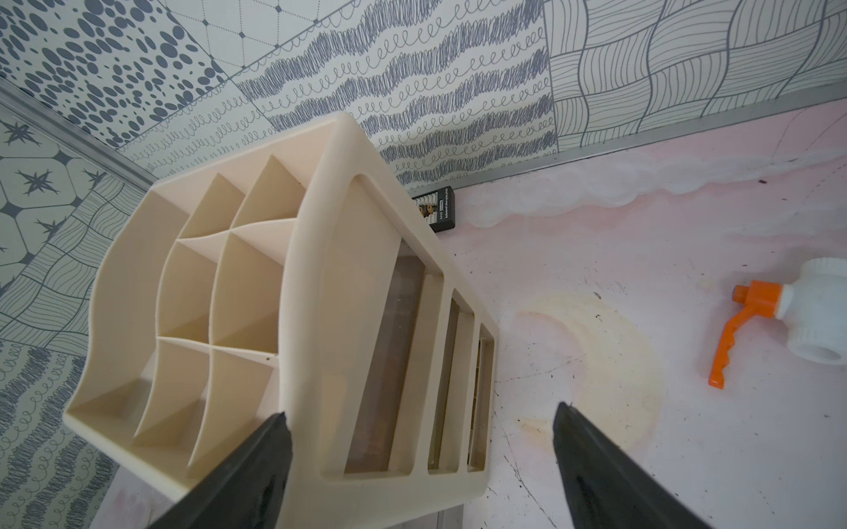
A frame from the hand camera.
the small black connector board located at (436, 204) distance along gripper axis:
38.7 cm
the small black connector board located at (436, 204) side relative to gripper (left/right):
right
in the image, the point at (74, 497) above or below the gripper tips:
below
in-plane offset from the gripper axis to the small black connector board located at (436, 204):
right by 2.4 cm, down by 4.8 cm
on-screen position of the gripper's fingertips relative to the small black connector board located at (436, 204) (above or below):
below
